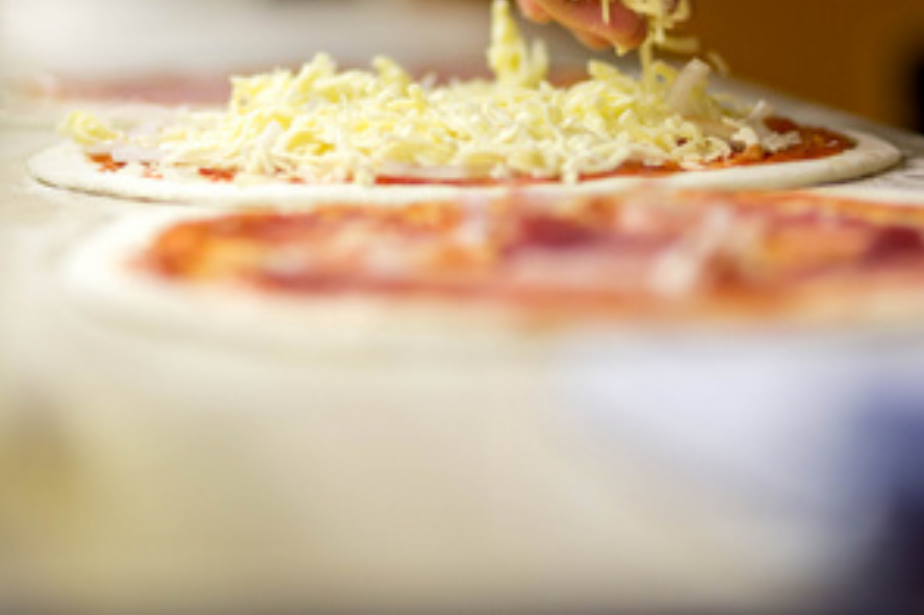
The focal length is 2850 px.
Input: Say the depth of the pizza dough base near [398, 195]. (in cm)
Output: 95.5 cm
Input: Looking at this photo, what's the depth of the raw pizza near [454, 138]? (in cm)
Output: 100.8 cm
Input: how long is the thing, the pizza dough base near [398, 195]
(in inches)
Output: 12.1 in
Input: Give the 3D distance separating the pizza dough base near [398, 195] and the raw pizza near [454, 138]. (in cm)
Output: 5.9 cm
